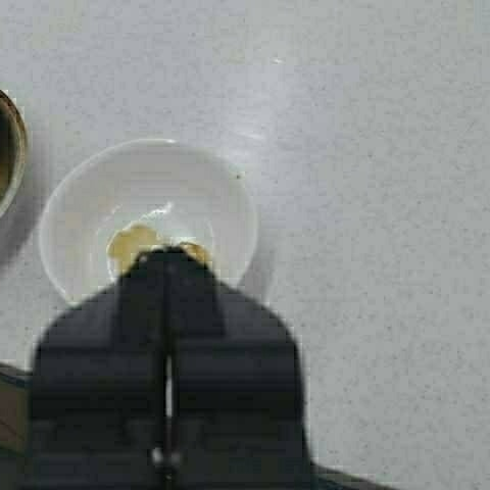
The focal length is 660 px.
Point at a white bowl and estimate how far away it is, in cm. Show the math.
Location: (168, 186)
Edge pixels: (40, 229), (254, 205)
Size in the image = sqrt((254 - 40)**2 + (229 - 205)**2) = 215 px
Real size ~ 14.1 cm
Distance = focal length * real size / size in the image = 660 * 14.1 / 215 = 43.3 cm
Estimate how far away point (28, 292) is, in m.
0.45
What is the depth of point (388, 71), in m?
0.51
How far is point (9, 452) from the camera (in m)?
1.25
